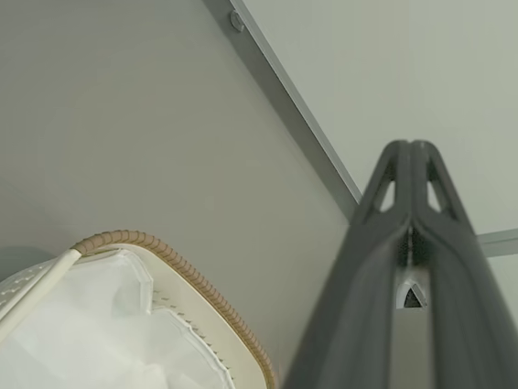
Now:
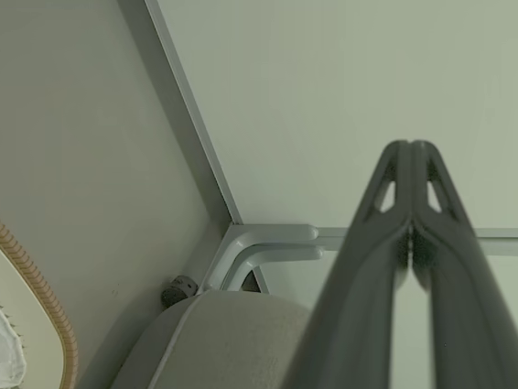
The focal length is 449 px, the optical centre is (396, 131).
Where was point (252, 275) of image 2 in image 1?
[411, 292]
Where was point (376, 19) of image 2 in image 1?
[475, 19]
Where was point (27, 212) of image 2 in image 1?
[214, 262]
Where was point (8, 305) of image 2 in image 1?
[214, 342]
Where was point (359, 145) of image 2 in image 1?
[486, 147]
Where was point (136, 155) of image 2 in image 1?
[289, 197]
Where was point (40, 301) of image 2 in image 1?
[238, 335]
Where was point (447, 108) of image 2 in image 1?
out of view
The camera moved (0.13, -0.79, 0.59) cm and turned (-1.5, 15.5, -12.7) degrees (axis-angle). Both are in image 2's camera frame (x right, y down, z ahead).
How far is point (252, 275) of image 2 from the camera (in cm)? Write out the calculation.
Same point in image 1: (411, 292)
Lens distortion: small
Without the rotation = (411, 292) rotated by (1.5, -15.5, 12.7) degrees = (253, 270)
Parallax in y = 270 - 275 = -5 px, too small to triangulate
Depth ~ 105.7 cm
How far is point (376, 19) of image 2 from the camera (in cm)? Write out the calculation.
Same point in image 1: (475, 19)
Lens distortion: small
Without the rotation = (475, 19) rotated by (1.5, -15.5, 12.7) degrees = (377, 15)
Parallax in y = 15 - 19 = -4 px, too small to triangulate
Depth ~ 66.1 cm
